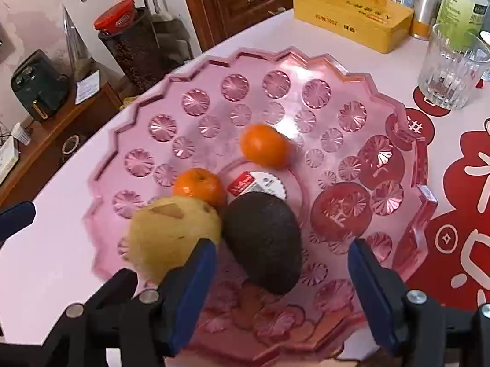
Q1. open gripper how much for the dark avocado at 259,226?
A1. Probably around 50 millimetres.

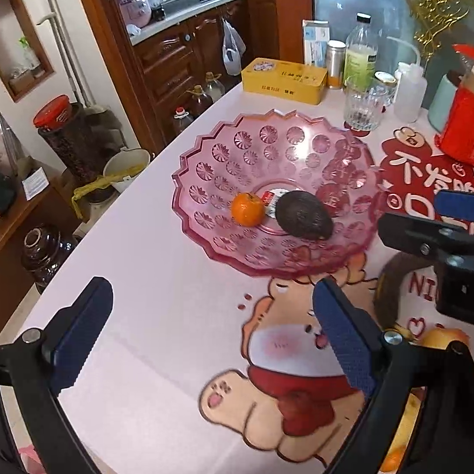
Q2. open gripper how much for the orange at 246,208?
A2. Probably around 43 millimetres.

